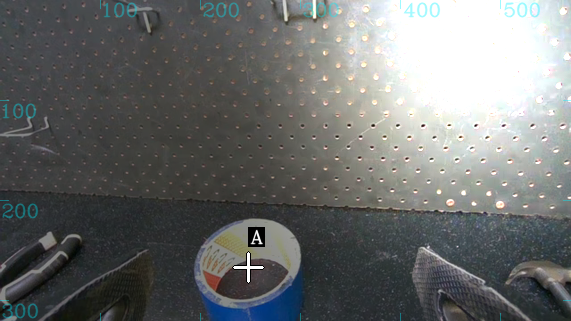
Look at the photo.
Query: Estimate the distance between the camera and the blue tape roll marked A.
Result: ~28.6 cm.
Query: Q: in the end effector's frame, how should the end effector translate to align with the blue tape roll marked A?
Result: 3.7 cm left and 15.1 cm down.
